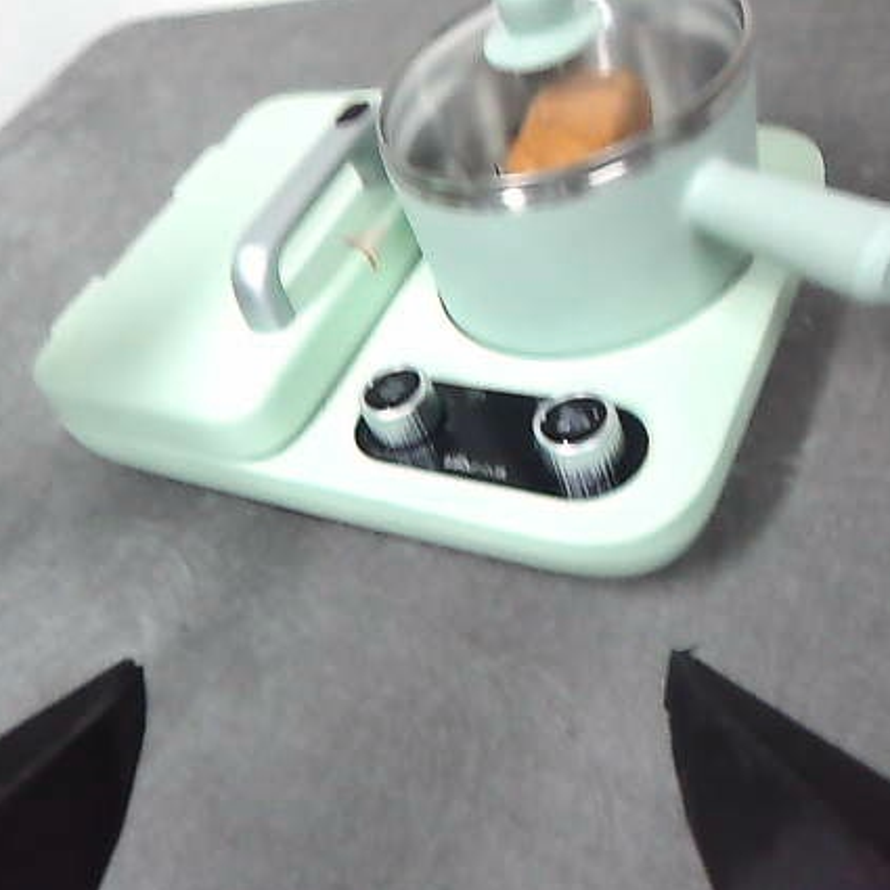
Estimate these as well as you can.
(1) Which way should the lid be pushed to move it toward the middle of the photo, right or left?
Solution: Left.
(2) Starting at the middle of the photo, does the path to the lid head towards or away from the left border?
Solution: Away from.
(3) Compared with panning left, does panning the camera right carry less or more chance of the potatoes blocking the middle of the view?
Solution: More.
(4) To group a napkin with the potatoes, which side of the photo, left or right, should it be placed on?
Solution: Right.
